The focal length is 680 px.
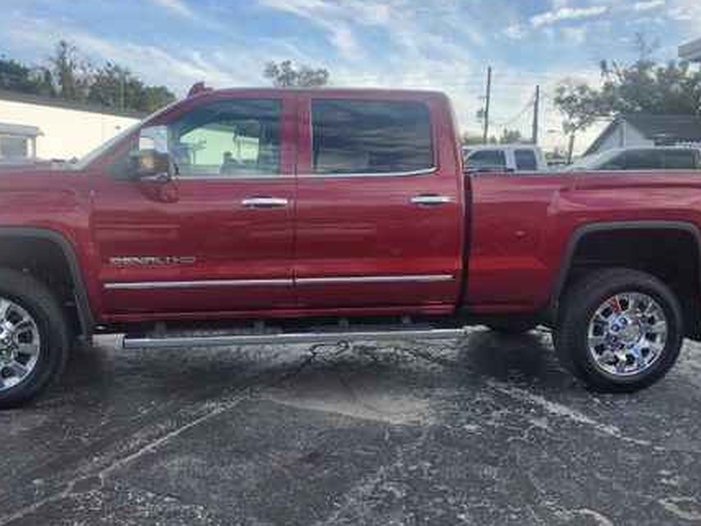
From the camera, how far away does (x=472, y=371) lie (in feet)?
17.7

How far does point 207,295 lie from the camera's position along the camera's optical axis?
4371 millimetres

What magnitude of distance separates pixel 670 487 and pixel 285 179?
2799 mm

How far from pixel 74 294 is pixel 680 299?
434cm

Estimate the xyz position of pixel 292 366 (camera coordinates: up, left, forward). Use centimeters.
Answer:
(-83, 47, 541)

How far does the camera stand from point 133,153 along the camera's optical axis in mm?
4094

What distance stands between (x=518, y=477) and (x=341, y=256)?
5.84ft

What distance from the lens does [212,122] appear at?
14.8 feet

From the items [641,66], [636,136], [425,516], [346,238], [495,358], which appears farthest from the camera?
[641,66]

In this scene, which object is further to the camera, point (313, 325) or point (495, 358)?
point (495, 358)

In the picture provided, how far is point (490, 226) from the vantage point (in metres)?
4.61

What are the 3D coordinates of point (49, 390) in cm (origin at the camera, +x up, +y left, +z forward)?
(-90, 211, 467)

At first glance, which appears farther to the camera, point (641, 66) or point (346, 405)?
point (641, 66)

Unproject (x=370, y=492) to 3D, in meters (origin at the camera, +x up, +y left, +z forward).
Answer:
(-1.11, -0.10, 3.27)

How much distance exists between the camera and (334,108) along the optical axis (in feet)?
15.3

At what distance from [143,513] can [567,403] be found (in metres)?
2.88

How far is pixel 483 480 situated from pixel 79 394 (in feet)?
9.31

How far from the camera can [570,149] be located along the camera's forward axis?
5132 centimetres

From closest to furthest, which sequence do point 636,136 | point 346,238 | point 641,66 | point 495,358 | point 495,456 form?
point 495,456 < point 346,238 < point 495,358 < point 636,136 < point 641,66

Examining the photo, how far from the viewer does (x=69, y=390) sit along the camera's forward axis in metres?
4.70

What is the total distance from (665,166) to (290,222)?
42.8 ft

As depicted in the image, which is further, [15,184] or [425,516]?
[15,184]

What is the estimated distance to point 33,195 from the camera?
13.5ft
